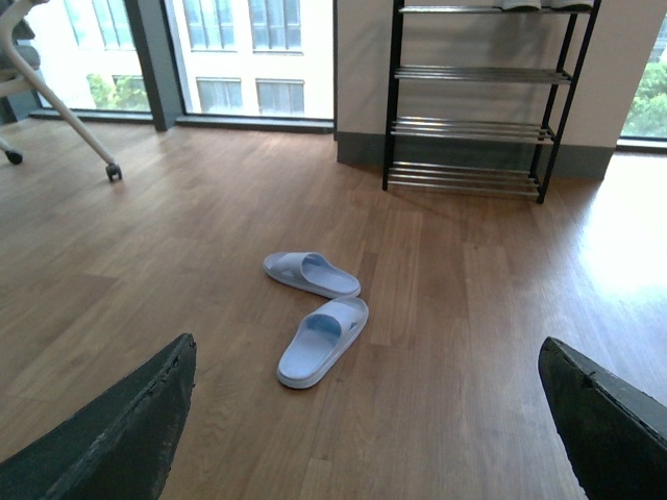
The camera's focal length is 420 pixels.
lens-to-pixel x=73, y=254 distance: 1.054 m
lens-to-pixel x=67, y=280 distance: 0.963 m
lens-to-pixel x=633, y=245 distance: 1.110 m
